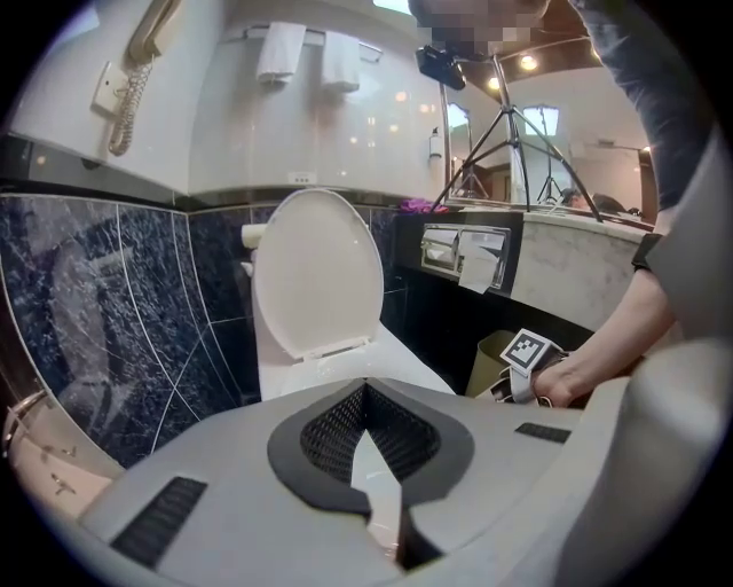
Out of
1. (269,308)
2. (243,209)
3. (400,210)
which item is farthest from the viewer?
(400,210)

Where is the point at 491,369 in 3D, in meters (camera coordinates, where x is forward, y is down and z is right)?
(0.524, 0.291, 0.481)

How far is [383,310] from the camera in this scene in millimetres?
892

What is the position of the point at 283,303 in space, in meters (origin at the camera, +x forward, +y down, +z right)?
(0.415, 0.030, -0.198)

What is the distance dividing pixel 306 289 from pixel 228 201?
0.424 meters

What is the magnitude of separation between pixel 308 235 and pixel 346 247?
0.357ft

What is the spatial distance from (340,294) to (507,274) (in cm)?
46.3

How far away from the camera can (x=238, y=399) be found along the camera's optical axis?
625 millimetres

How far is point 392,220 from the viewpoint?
75.7cm

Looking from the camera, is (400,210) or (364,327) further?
(400,210)

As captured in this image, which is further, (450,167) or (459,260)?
(450,167)

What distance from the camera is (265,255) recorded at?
38.4 cm

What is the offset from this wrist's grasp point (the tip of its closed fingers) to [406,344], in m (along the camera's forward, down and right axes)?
(0.959, 0.288, 0.273)

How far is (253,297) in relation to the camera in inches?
17.47

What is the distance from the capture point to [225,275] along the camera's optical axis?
527 millimetres

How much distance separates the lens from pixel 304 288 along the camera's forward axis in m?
0.438

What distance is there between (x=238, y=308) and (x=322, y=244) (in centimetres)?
43.3

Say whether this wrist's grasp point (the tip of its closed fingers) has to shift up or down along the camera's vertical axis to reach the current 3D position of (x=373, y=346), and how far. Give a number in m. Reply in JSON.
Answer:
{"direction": "down", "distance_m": 0.104}

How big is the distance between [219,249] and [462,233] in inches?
31.70

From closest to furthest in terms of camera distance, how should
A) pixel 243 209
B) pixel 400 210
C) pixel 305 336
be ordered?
pixel 305 336, pixel 243 209, pixel 400 210

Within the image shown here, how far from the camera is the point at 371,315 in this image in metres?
0.522

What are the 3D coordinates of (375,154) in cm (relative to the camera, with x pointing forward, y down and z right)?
(62.2, -58.2, 5.5)

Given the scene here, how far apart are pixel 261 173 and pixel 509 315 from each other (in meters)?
1.178

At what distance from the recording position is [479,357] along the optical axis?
58.1cm

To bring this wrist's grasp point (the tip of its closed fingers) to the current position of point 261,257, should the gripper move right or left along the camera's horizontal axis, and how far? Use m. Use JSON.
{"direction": "left", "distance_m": 0.249}

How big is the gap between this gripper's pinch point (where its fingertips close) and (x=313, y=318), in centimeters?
37.0
